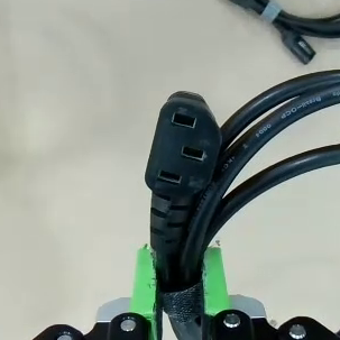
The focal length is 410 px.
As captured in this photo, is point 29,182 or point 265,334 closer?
point 265,334

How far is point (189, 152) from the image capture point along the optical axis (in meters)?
0.12

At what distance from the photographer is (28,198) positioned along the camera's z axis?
1.164 ft

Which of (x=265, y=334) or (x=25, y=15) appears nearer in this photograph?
(x=265, y=334)

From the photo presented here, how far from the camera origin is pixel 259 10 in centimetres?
32.4

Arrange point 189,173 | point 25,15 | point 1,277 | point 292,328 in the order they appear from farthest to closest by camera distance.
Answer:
point 1,277
point 25,15
point 189,173
point 292,328

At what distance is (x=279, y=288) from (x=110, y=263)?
166 millimetres

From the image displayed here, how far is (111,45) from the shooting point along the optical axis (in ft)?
1.10

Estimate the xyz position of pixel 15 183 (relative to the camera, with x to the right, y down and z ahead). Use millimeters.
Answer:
(-141, 12, 352)

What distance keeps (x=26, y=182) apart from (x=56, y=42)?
12.7cm

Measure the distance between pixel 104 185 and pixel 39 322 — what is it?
6.23 inches

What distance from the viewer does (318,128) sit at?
35.4 cm

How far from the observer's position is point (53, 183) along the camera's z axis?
35.3 cm

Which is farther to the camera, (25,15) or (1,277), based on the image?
(1,277)

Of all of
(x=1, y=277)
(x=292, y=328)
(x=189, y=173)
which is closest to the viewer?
(x=292, y=328)

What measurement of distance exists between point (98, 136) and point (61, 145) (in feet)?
0.11

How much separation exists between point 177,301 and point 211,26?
260 mm

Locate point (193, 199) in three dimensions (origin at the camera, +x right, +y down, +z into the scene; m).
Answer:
(0.008, 0.009, 0.131)

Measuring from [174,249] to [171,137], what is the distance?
42 millimetres

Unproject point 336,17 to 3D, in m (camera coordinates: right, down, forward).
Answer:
(0.150, -0.139, 0.331)

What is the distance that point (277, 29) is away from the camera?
0.34m

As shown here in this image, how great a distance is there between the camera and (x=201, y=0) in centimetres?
33.3

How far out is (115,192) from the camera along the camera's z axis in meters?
0.36
